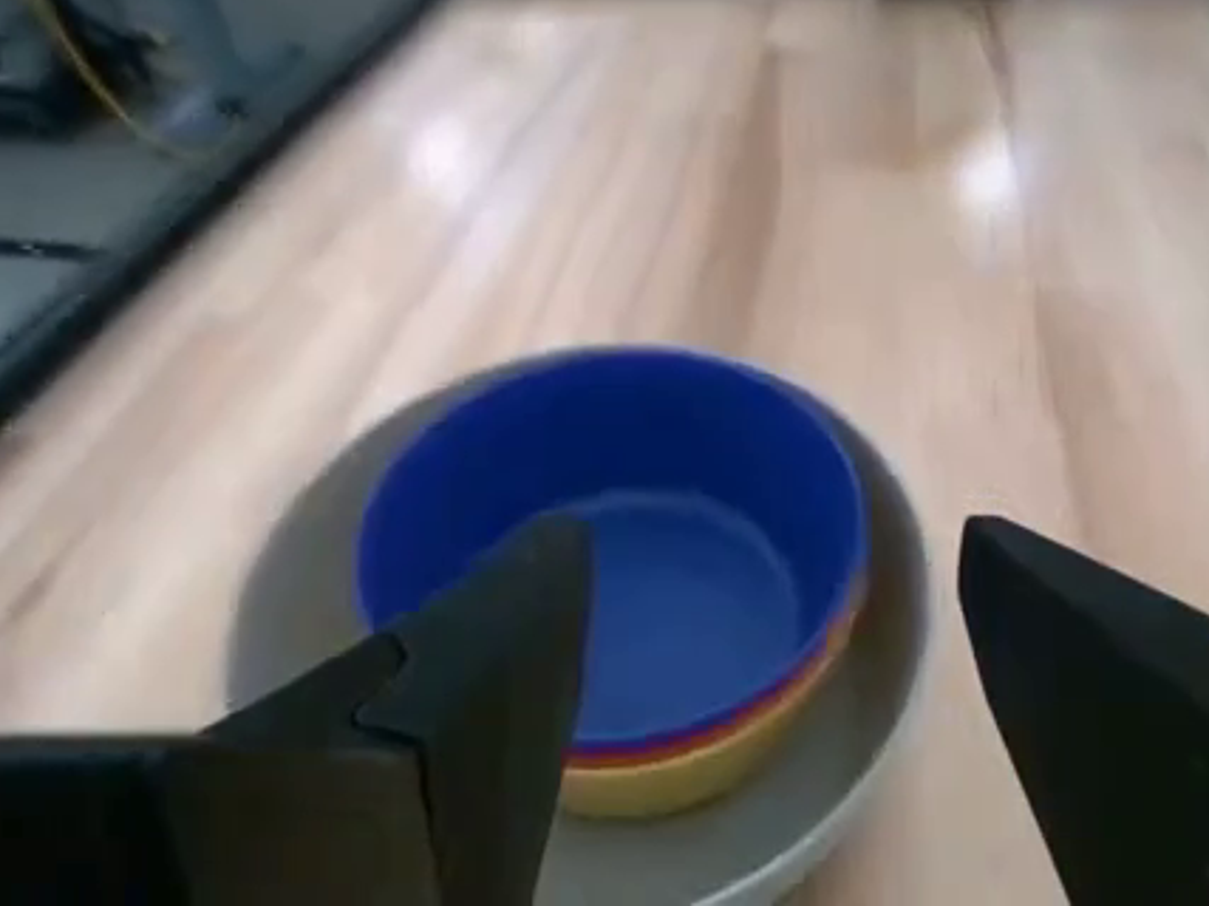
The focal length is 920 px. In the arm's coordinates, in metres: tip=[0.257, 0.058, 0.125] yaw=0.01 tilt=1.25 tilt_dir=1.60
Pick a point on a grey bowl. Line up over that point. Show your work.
Grey bowl: at (876, 734)
Where the gripper would land: (791, 850)
Gap right in the picture: about 0.018 m
Gap up in the picture: about 0.022 m
Picture right, in the arm's axes = (cos(yaw), sin(yaw)) = (cos(0.01), sin(0.01)) = (1.000, 0.010)
Picture up, in the arm's axes = (-sin(yaw), cos(yaw)) = (-0.010, 1.000)
Move = gap right * picture right + gap up * picture up = 0.018 * (1.000, 0.010) + 0.022 * (-0.010, 1.000) = (0.018, 0.022) m
New position = tip + move = (0.257, 0.058) + (0.018, 0.022) = (0.275, 0.080) m
Length of the move = sqrt(0.018^2 + 0.022^2) = 0.028 m
Lined up already (within 0.02 m)? 0.028 >= 0.02, so no
